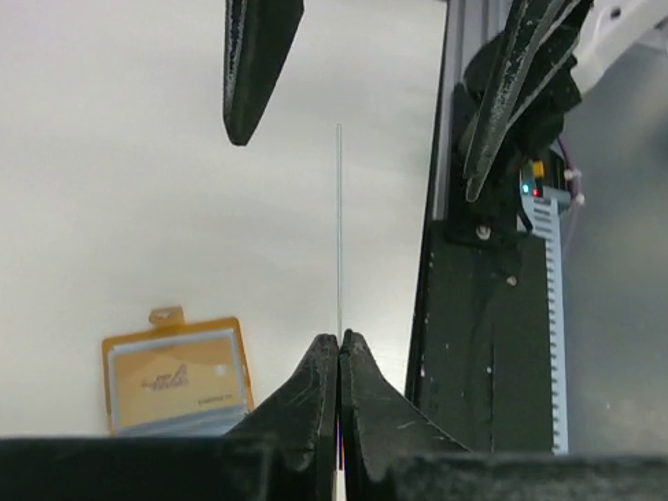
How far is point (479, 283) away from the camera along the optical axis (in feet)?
1.579

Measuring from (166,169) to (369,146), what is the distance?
19.5cm

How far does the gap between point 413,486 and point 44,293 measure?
446 millimetres

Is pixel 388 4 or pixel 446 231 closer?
pixel 446 231

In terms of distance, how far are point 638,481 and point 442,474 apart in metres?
0.012

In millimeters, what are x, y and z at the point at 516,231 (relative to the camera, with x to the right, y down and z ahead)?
(173, -18, 509)

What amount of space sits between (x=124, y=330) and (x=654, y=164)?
0.572 m

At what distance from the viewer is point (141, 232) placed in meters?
0.451

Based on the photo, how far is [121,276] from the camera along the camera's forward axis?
431 millimetres

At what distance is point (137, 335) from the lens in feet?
1.337

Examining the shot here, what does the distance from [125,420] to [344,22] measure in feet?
1.557

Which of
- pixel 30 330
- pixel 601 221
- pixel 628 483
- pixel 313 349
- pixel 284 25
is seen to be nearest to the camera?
pixel 628 483

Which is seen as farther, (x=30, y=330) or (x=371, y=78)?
(x=371, y=78)

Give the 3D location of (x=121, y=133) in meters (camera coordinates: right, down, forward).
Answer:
(-0.194, -0.106, 0.493)

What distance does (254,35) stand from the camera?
147 mm

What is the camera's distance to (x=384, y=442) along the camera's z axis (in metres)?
0.074

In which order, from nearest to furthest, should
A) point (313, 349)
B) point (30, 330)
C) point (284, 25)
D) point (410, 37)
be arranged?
1. point (313, 349)
2. point (284, 25)
3. point (30, 330)
4. point (410, 37)

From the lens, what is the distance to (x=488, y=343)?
45.6 centimetres

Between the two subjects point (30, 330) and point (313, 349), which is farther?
point (30, 330)

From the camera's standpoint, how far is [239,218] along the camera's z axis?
0.474 m

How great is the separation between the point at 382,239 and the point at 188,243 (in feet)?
0.559

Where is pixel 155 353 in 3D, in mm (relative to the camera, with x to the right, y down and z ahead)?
(-134, 77, 399)

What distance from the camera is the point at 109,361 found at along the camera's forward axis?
0.390 m
